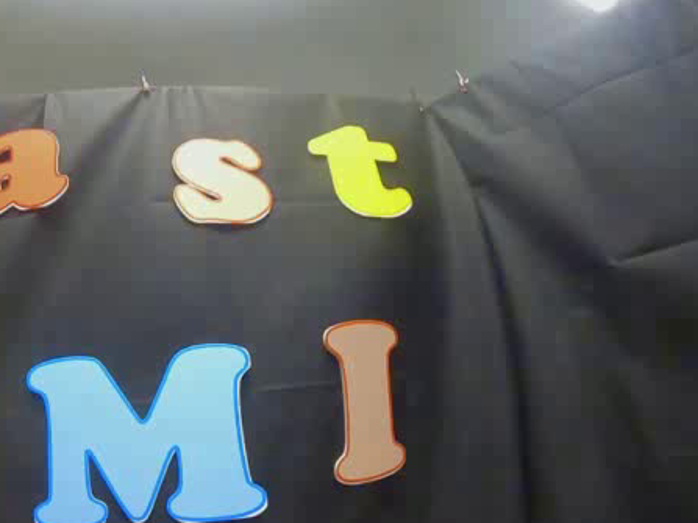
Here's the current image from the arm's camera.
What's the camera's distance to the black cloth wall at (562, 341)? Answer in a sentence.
Measured from the camera, the black cloth wall at (562, 341) is 865 millimeters away.
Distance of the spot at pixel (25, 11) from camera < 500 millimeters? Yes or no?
no
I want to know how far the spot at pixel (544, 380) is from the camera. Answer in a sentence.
The spot at pixel (544, 380) appears at a camera distance of 853 millimeters.
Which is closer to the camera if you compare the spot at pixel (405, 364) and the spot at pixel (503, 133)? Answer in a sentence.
Of the spot at pixel (405, 364) and the spot at pixel (503, 133), the lower depth value goes to the spot at pixel (405, 364).
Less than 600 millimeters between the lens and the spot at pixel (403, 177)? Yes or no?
no
